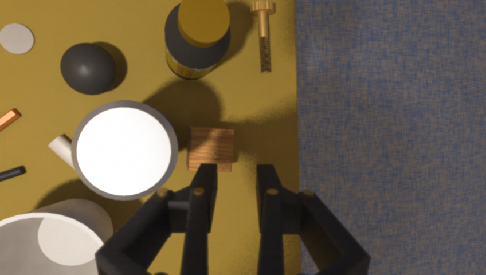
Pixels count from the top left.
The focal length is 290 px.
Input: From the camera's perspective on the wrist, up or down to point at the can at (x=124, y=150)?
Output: up
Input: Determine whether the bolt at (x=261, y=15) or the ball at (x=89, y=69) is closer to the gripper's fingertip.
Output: the ball
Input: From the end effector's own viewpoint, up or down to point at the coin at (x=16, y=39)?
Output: up
